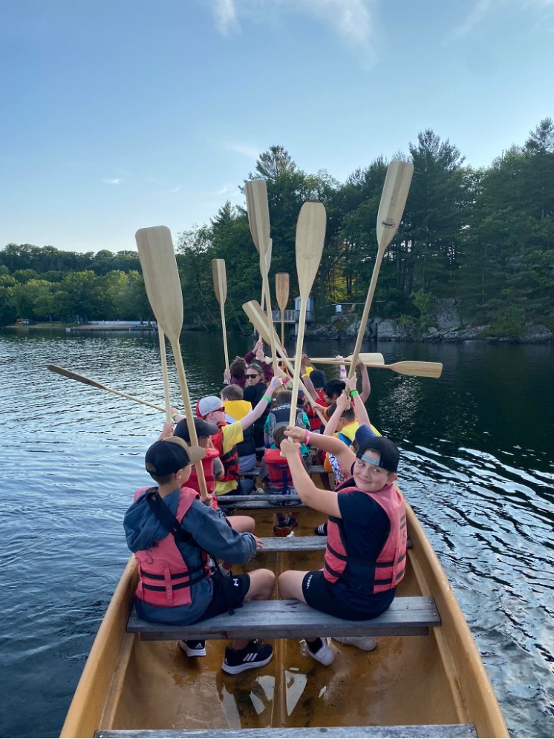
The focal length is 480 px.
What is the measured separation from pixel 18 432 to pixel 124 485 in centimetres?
547

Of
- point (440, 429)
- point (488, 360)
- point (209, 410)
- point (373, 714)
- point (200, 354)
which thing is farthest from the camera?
point (200, 354)

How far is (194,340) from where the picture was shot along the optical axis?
43562mm

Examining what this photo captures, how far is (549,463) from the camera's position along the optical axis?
966cm

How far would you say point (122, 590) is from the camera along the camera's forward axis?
2994mm

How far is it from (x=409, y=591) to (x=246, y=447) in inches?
117

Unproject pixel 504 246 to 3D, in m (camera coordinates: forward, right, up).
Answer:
(33.91, 16.09, 8.69)

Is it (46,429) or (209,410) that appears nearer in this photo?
(209,410)

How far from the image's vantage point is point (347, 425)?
15.7 feet

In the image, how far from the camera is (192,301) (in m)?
51.6

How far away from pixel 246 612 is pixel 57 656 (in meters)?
2.90

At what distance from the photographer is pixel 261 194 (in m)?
5.72

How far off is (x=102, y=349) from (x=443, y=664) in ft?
126

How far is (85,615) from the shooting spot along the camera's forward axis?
5184 millimetres

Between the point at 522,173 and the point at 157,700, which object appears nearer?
the point at 157,700

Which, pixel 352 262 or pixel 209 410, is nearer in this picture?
pixel 209 410

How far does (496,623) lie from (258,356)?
6.14m

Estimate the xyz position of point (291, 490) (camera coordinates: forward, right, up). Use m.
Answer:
(5.25, 0.16, -1.32)

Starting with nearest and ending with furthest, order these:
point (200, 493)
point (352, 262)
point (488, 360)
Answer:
point (200, 493) < point (488, 360) < point (352, 262)

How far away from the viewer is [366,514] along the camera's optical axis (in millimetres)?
2576

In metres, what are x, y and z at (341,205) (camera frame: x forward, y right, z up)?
(44.06, 5.90, 15.05)

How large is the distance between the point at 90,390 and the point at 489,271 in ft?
92.5

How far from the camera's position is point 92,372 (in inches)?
982
